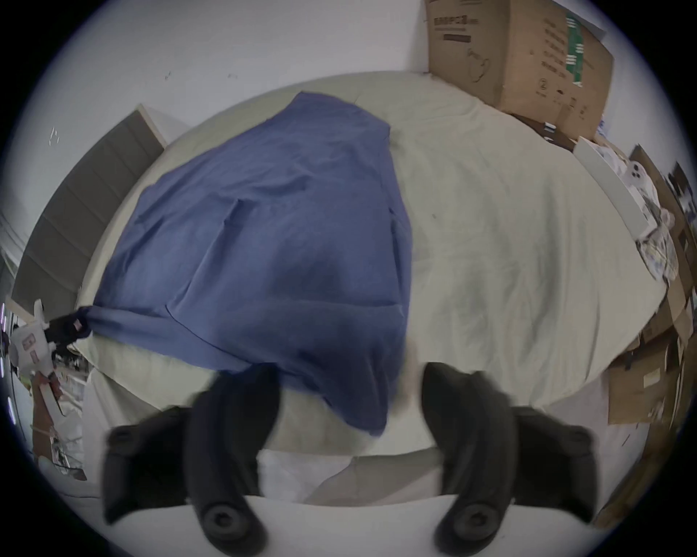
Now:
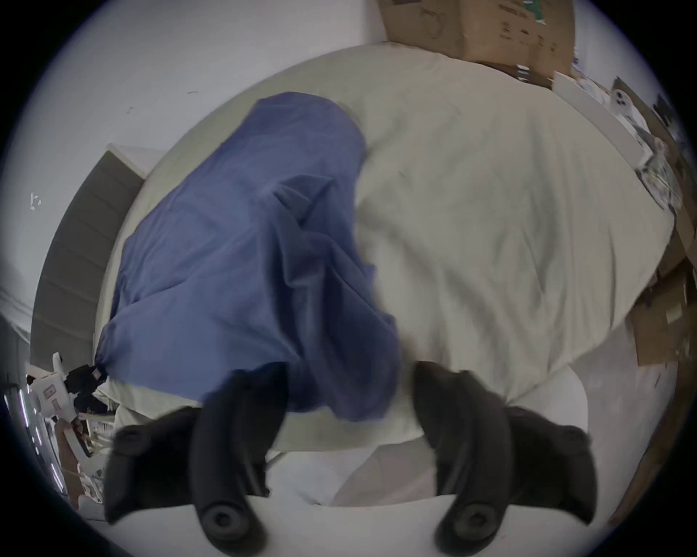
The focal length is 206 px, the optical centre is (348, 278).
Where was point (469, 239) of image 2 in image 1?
[482, 287]
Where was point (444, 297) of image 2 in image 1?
[455, 333]
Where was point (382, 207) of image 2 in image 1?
[413, 243]
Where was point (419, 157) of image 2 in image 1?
[450, 203]
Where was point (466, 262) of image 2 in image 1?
[477, 306]
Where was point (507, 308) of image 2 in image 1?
[504, 350]
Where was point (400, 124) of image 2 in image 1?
[437, 166]
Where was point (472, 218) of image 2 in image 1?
[487, 269]
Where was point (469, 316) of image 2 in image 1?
[473, 352]
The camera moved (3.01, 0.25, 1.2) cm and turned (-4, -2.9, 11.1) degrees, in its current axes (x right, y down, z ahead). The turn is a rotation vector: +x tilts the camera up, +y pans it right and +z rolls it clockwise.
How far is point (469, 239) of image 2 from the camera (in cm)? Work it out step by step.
In image 1: (482, 287)
Lens distortion: too large to triangulate
Depth by eye ≈ 12.6 cm
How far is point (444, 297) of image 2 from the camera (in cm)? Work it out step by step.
In image 1: (455, 333)
Lens distortion: too large to triangulate
Depth by eye ≈ 12.0 cm
